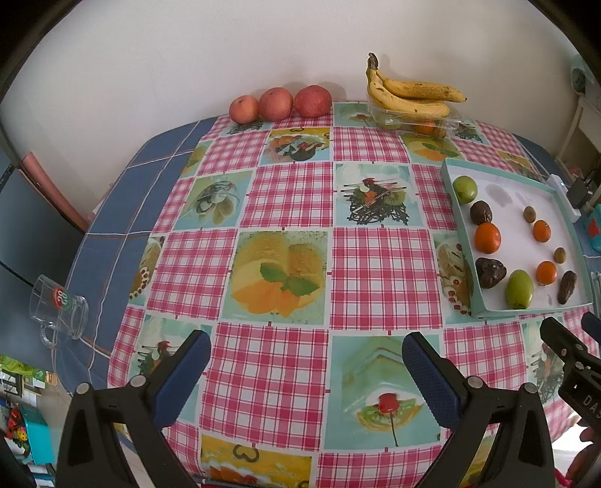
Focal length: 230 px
Input: Depth to pixel (242, 202), please. Answer in cm. Answer in JSON.
Output: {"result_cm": 32.0}
Input: Range to pixel (319, 335)? Answer in cm. Answer in JSON.
Output: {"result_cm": 22.1}
Input: From where this photo was taken, how far away is pixel (236, 431)? Answer in cm. Answer in JSON.
Output: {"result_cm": 17.7}
Input: How far from the camera would you say pixel (308, 335) is? Answer in cm. Answer in JSON.
Output: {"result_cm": 22.3}
Input: Along the viewing direction, how far away is pixel (398, 307)? Answer in cm. Answer in JSON.
Output: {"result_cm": 22.4}
